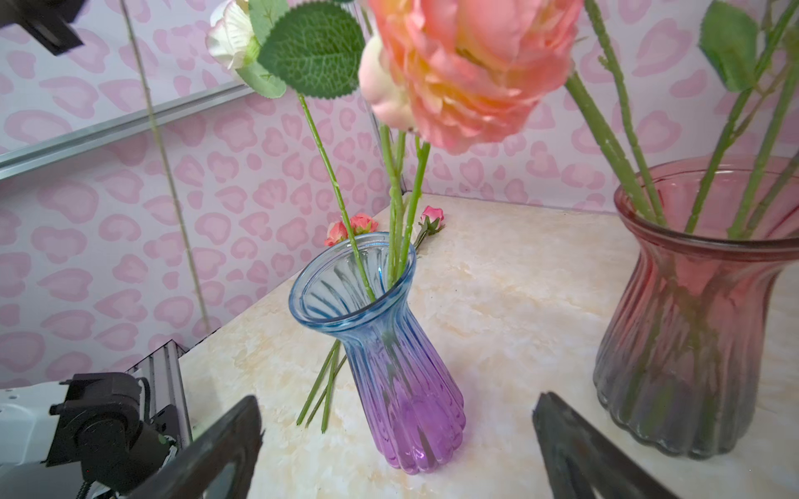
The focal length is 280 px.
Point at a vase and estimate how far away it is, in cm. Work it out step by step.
Position in the image: (681, 349)
Edge pixels: (679, 454), (711, 187)
Span in pixels = √((711 − 679)² + (454 − 187)²) = 269 px
Physical span ≈ 20.2 cm
Distance from the camera = focal length × physical span ÷ span in pixels = 280 × 20.2 ÷ 269 = 21.0 cm
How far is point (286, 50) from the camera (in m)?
0.10
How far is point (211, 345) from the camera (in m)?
0.58
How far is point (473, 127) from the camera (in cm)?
9.2
